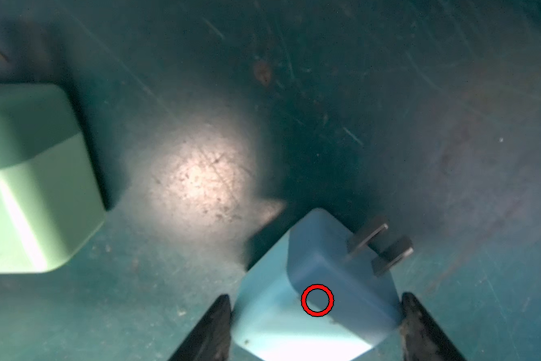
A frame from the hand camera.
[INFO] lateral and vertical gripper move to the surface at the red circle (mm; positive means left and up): 2, 20
